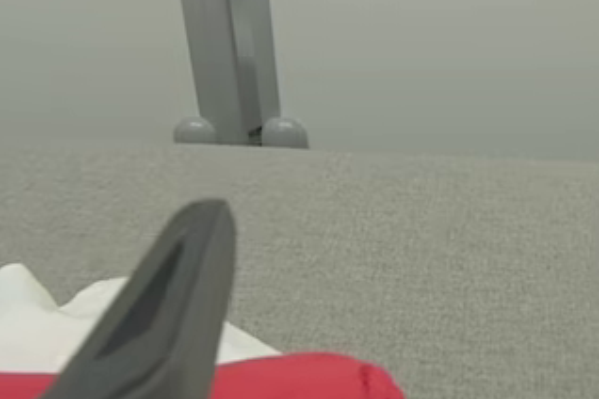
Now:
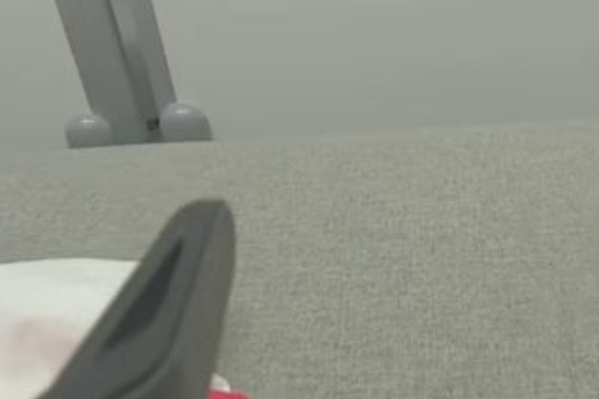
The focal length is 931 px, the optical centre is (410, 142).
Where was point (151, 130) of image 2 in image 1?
[253, 138]
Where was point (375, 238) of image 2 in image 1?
[494, 250]
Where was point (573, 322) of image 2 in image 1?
out of view
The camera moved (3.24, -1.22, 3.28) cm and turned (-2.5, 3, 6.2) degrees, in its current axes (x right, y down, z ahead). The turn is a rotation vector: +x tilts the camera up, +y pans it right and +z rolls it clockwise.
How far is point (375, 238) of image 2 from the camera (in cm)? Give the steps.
In image 1: (494, 250)
Lens distortion: small
Corrected for the turn = (494, 250) rotated by (2.5, -3, -6.2) degrees = (454, 202)
Disparity in x = 454 - 375 = 79 px
Pixels from centre = 454 - 410 = 44 px
Depth = (focal length * move right - pixels from centre * move ahead) / disparity = (931 * 3.24 - 44 * 3.28) / 79 = (3016.44 - 144.32) / 79 = 2872.12 / 79 = 36.4 cm
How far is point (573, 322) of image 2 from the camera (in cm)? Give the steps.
In image 1: out of view, so can't triangulate
Estimated depth ~ 31.3 cm
